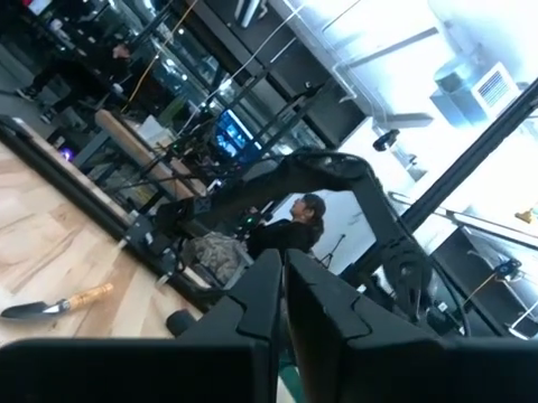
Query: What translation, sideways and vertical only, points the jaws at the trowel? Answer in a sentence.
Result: Lining up the fingers on the trowel means moving them 23 cm to the left and 18 cm down.
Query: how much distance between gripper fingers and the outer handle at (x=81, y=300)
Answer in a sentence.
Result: The straight-line distance between the gripper tips and the outer handle at (x=81, y=300) is 40 cm.
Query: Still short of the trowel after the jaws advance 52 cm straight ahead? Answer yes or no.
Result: No
